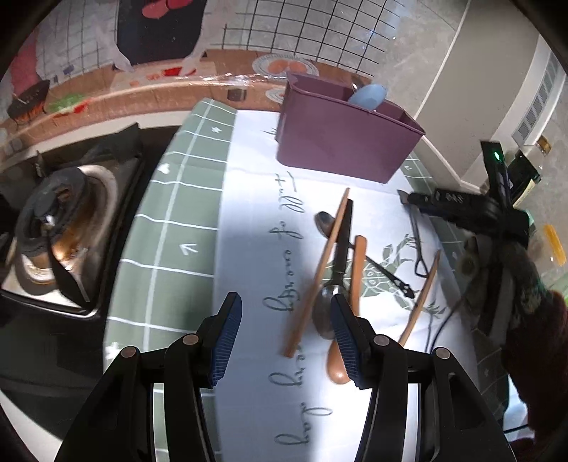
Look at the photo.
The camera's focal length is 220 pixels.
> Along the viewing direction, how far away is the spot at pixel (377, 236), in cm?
24 centimeters.
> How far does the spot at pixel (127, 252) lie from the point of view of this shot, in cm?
14 centimeters.
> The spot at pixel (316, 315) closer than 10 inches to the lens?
Yes.
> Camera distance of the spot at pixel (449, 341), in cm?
18 centimeters.
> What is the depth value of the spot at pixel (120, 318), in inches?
5 inches.
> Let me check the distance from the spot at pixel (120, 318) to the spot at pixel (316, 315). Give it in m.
0.15 meters.
